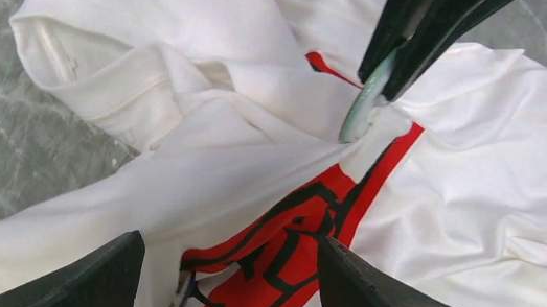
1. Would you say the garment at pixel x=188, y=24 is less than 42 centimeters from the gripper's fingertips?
yes
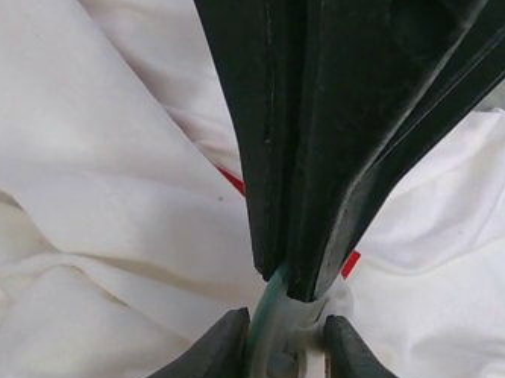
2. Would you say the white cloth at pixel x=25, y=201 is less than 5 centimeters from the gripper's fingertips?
no
